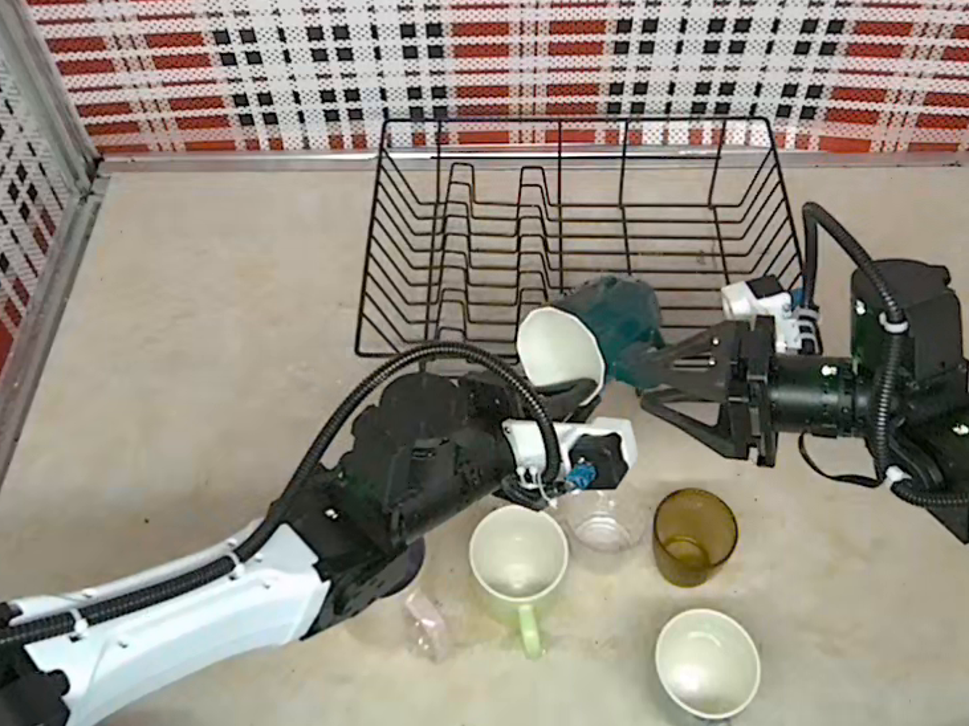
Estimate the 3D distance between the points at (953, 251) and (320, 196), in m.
0.762
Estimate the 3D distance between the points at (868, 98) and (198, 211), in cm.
85.3
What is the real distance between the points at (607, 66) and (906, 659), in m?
0.721
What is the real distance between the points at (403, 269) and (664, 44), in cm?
42.0
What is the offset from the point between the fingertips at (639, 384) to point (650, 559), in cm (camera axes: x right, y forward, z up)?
2.9, 13.9, -17.9
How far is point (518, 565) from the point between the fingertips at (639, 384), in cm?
24.6
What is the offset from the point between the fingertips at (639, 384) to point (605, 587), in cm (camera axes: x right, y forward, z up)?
-1.2, 14.0, -20.5
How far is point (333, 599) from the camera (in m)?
0.595
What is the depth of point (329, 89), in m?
1.215
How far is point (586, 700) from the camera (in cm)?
83.3
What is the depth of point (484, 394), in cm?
71.9
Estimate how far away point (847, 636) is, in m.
0.858
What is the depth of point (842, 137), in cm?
126.5
